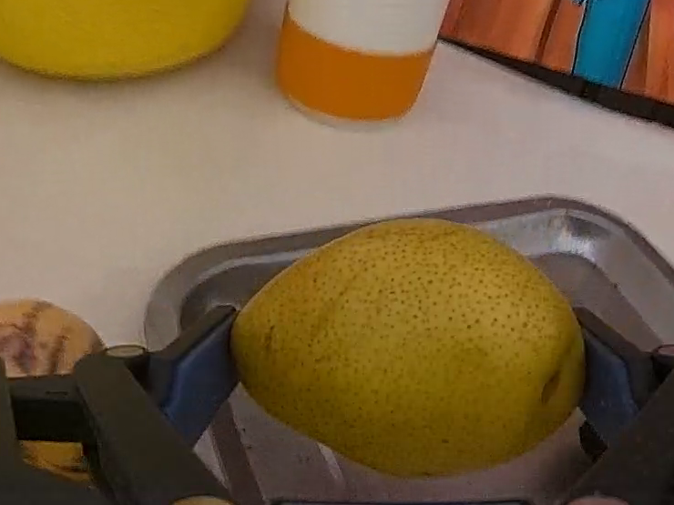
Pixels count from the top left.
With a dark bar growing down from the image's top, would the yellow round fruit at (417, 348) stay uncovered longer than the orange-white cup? yes
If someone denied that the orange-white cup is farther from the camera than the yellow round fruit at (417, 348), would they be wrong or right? wrong
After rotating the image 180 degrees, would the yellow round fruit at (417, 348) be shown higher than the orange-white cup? yes
